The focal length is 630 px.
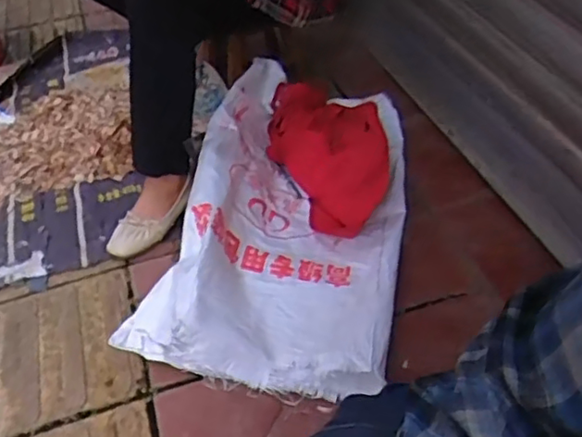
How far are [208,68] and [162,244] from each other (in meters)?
0.56

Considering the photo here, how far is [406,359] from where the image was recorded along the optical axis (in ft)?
3.45

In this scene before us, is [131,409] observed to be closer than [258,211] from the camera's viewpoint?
Yes

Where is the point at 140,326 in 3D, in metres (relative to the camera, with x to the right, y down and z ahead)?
(-0.250, 0.179, 1.050)

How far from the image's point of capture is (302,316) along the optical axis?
1.10 meters

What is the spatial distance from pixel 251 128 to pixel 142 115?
0.26 meters

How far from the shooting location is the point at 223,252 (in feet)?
3.65

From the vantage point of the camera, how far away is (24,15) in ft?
7.03

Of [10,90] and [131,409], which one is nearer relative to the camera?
[131,409]

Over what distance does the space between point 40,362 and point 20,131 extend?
75.3cm

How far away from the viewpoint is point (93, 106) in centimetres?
163.0

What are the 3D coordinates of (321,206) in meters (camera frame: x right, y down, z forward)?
(0.066, -0.027, 1.348)

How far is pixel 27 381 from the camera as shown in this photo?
3.485ft

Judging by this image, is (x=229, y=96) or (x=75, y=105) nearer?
(x=229, y=96)

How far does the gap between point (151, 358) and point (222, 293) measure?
158 millimetres

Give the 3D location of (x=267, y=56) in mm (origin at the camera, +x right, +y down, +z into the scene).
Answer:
(-56, -392, 1532)

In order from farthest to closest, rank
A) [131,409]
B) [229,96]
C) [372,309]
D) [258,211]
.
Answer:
1. [229,96]
2. [258,211]
3. [372,309]
4. [131,409]

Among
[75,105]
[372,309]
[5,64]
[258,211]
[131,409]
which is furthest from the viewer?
[5,64]

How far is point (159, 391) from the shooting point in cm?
102.9

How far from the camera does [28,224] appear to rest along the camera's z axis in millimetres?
1347

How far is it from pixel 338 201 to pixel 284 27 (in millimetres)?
435

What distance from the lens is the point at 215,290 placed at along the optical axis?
1.04m

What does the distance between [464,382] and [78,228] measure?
1.08 metres
